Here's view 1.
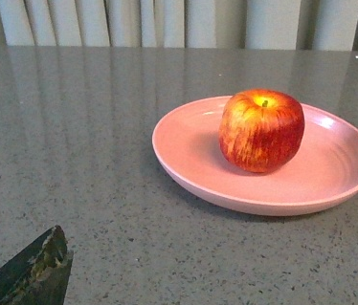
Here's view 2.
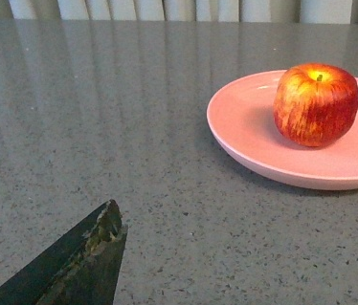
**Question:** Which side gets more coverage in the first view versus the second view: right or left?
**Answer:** right

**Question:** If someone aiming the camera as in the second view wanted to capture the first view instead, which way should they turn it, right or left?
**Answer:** right

